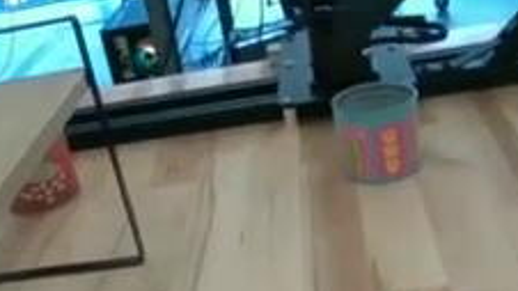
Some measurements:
Point to the small blue can, then give the depth in cm. Answer: x=379, y=136, 55cm
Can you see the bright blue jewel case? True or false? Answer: false
